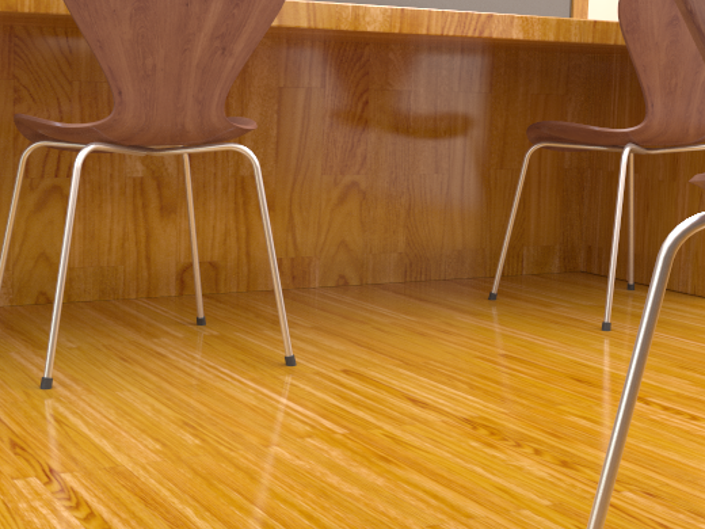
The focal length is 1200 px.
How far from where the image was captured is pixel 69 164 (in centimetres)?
241

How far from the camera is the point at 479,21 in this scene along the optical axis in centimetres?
233

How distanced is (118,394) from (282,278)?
0.98 m

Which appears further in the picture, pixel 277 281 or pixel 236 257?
pixel 236 257

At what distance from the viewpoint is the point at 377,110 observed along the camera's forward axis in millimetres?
2766

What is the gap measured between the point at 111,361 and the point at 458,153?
123 centimetres

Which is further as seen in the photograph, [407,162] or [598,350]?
[407,162]

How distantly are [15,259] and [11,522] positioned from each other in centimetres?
123

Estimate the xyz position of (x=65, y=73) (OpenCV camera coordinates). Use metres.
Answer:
(-0.58, -0.38, 2.38)

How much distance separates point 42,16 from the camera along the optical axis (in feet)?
6.47

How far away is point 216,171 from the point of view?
258cm

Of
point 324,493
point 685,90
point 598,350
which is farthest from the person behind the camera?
point 685,90

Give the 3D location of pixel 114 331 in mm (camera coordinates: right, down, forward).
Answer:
(-434, 122, 2181)

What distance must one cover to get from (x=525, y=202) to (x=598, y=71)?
1.26ft

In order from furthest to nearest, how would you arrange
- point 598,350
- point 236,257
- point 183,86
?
point 236,257
point 598,350
point 183,86

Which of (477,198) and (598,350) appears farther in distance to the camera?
(477,198)

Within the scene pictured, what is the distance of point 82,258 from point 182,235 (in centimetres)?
23

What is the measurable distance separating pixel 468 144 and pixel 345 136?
347 millimetres

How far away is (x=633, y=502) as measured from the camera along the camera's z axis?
4.50 ft

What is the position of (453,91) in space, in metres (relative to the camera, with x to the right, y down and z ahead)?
(0.24, -0.41, 2.87)

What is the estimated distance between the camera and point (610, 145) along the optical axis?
2.60 metres

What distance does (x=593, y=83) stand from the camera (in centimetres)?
307

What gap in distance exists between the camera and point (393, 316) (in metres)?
2.43
